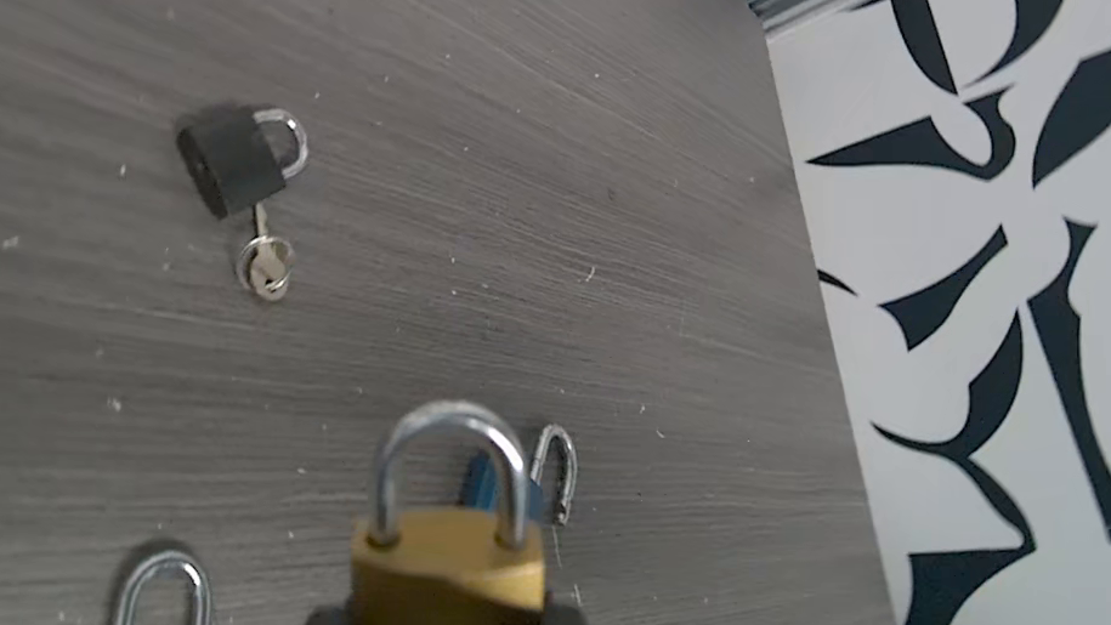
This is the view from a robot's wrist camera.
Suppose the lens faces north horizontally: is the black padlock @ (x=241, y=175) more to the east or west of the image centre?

West.

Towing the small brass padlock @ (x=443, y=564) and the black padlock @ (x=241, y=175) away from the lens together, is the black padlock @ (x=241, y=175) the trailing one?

No.

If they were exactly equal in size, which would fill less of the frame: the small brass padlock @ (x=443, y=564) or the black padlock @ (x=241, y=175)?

The black padlock.

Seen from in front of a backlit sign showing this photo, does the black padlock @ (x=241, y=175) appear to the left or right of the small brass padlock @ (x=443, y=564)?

Left.

